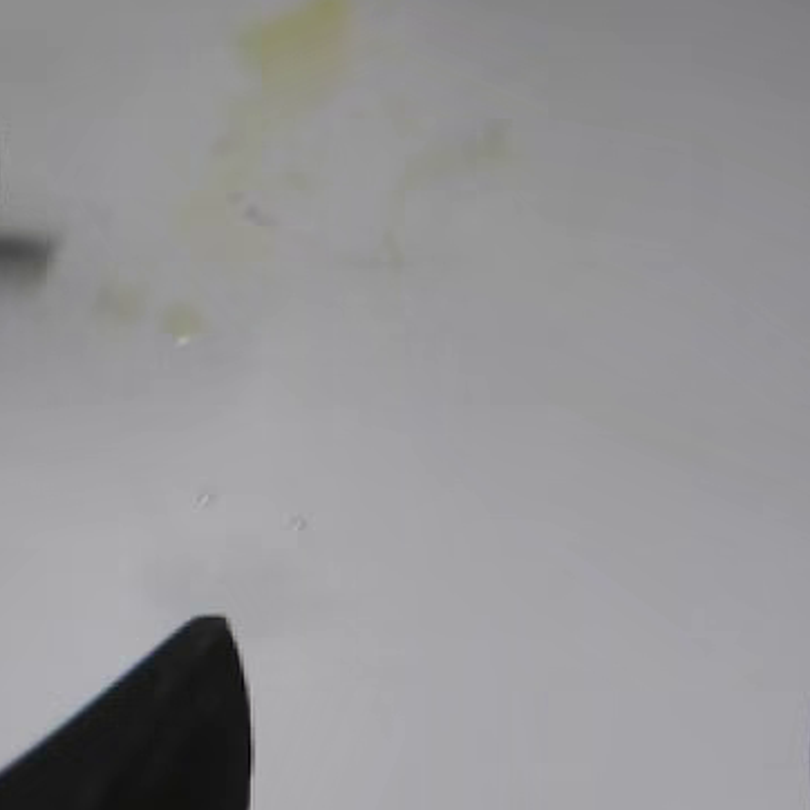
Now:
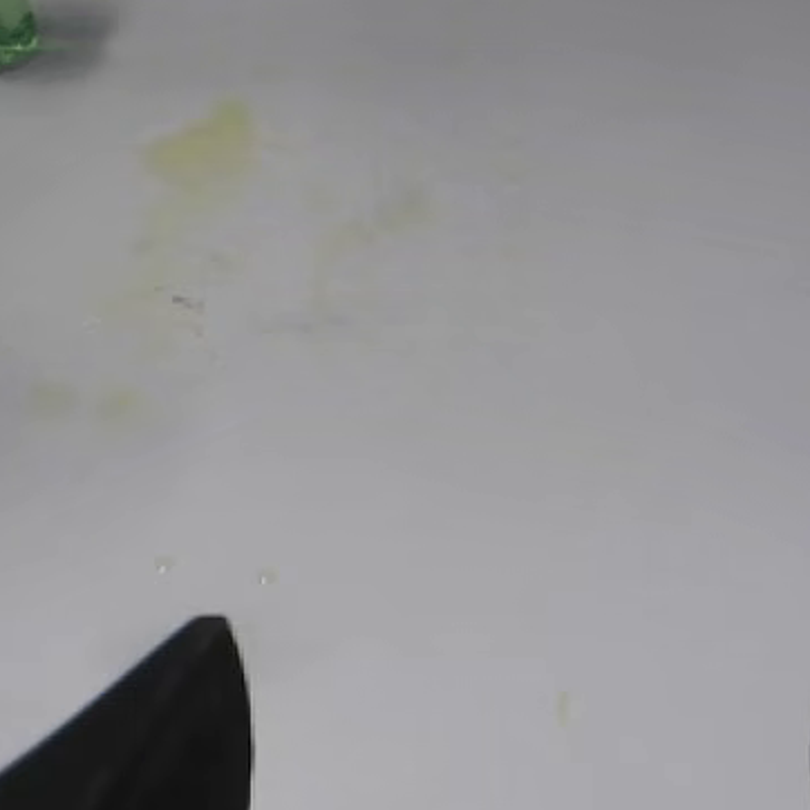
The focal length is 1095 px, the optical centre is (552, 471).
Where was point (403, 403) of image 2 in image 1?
[452, 364]
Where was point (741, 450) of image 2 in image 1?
[768, 469]
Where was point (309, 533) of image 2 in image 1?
[344, 484]
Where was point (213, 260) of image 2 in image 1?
[289, 175]
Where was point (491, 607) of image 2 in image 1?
[502, 588]
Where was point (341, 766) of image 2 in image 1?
[342, 718]
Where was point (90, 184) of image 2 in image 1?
[178, 67]
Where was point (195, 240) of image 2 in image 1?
[274, 149]
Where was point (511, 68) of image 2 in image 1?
[618, 1]
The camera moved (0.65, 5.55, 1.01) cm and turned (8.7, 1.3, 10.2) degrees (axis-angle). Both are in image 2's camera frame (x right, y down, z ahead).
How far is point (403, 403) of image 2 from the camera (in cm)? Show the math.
Same point in image 1: (452, 364)
Lens distortion: small
Without the rotation = (452, 364) rotated by (-8.7, -1.3, -10.2) degrees = (425, 551)
Disparity in y = 551 - 403 = 148 px
Pixels from centre = 551 - 471 = 80 px
Depth = (focal length * move down - pixels from centre * move ahead) / disparity = (1095 * 5.55 - 80 * 1.01) / 148 = (6077.25 - 80.8) / 148 = 5996.45 / 148 = 40.5 cm
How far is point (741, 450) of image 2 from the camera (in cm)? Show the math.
Same point in image 1: (768, 469)
Lens distortion: small
Without the rotation = (768, 469) rotated by (-8.7, -1.3, -10.2) degrees = (755, 599)
Disparity in y = 599 - 450 = 149 px
Pixels from centre = 599 - 471 = 128 px
Depth = (focal length * move down - pixels from centre * move ahead) / disparity = (1095 * 5.55 - 128 * 1.01) / 149 = (6077.25 - 129.28) / 149 = 5947.97 / 149 = 39.9 cm
